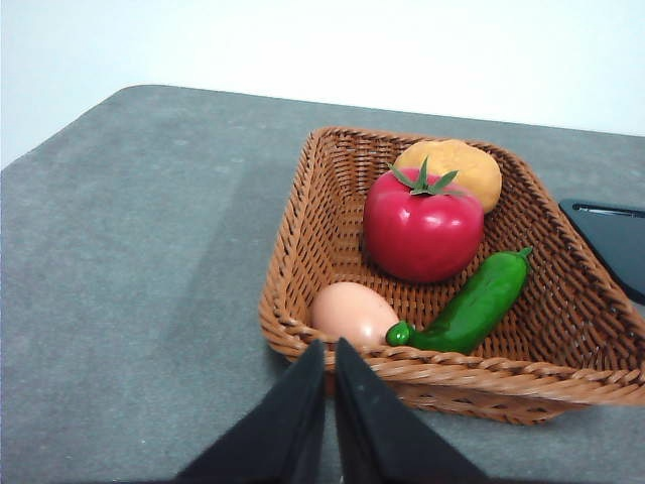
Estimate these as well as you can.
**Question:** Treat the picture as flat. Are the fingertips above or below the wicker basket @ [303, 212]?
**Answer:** below

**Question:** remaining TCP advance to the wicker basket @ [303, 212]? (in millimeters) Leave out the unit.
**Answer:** 180

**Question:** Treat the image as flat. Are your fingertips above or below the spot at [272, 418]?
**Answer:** above

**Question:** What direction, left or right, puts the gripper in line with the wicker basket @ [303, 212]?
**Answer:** left

